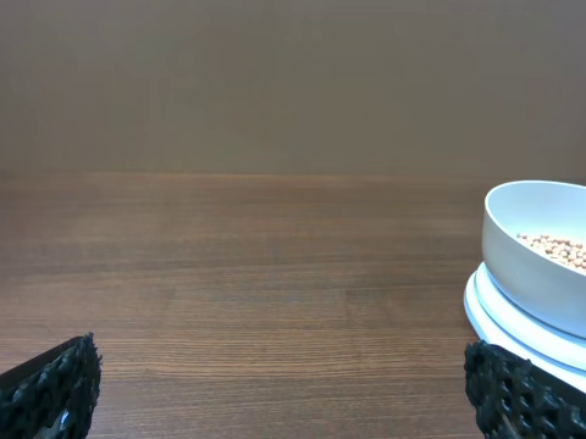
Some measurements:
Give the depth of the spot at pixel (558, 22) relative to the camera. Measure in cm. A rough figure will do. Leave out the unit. 54
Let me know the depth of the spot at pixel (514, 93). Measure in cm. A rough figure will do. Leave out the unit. 58
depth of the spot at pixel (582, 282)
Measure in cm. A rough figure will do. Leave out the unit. 25
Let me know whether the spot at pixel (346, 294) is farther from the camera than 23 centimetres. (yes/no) yes
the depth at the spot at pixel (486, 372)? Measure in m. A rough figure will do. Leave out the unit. 0.09
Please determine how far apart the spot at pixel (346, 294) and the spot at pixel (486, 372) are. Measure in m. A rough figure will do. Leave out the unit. 0.29
